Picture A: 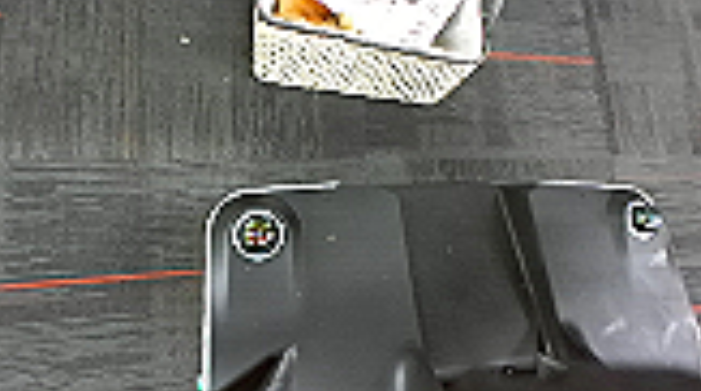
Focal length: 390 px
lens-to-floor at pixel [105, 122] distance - 64 centimeters
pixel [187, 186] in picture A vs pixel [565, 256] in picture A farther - pixel [187, 186] in picture A
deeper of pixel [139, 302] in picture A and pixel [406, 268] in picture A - pixel [139, 302] in picture A
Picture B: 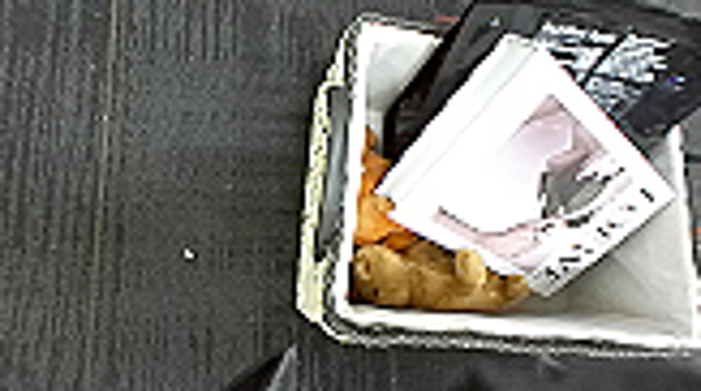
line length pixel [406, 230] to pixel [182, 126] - 29 centimeters
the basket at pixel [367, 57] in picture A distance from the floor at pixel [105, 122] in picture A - 46 centimeters
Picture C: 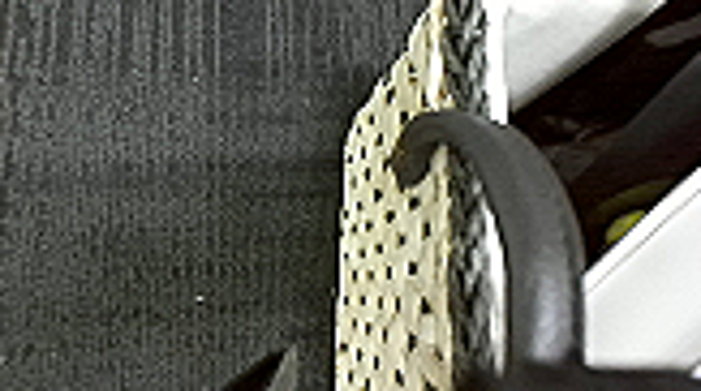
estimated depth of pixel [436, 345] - 13 centimeters
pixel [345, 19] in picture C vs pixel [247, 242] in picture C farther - pixel [345, 19] in picture C
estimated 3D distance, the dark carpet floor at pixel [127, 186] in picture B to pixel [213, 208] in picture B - 9 centimeters
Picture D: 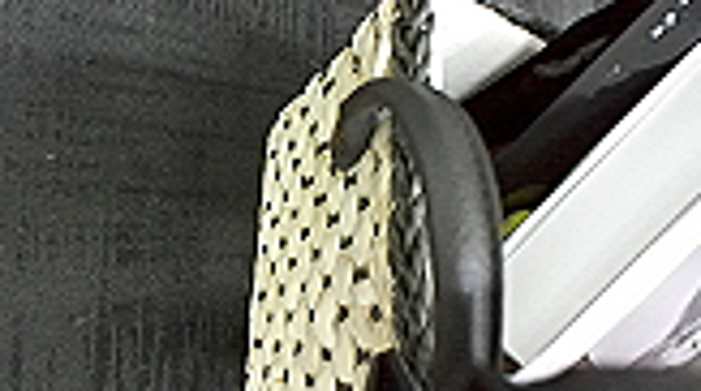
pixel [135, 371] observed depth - 37 centimeters
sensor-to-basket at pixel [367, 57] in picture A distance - 66 centimeters
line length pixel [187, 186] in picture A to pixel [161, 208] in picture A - 6 centimeters
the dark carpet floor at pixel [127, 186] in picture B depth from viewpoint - 42 centimeters
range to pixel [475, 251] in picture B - 37 centimeters
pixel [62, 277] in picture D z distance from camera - 34 centimeters
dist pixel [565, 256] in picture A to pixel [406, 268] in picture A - 23 centimeters
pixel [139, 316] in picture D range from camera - 37 centimeters
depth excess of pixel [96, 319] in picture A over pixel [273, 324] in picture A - 19 centimeters
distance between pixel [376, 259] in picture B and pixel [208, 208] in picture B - 21 centimeters
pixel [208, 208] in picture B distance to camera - 44 centimeters
